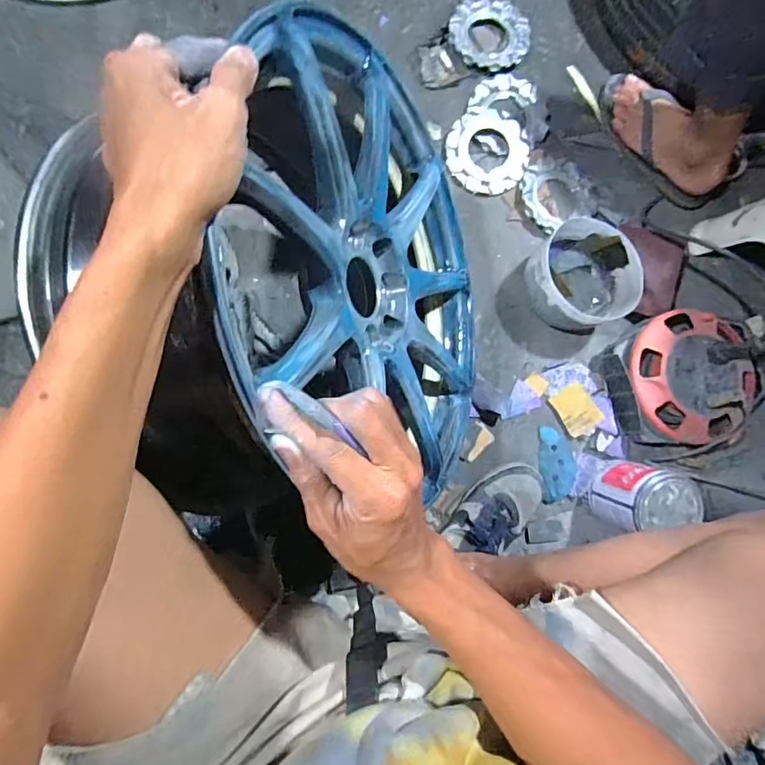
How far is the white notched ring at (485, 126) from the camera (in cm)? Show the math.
Edge pixels: (488, 108), (488, 196)
True size ≈ 14.6 cm
Size in pixels = 196 - 108 = 88 px
Focal length ≈ 490 px
Distance from the camera = focal length × true size / size in pixels = 490 × 14.6 / 88 = 81.3 cm
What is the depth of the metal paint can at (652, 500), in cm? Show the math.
Edge pixels: (587, 497), (702, 497)
True size ≈ 17.0 cm
Size in pixels = 702 - 587 = 115 px
Distance from the camera = focal length × true size / size in pixels = 490 × 17.0 / 115 = 72.4 cm
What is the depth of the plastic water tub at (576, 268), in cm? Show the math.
Edge pixels: (523, 275), (644, 275)
True size ≈ 18.8 cm
Size in pixels = 644 - 523 = 121 px
Distance from the camera = focal length × true size / size in pixels = 490 × 18.8 / 121 = 76.1 cm
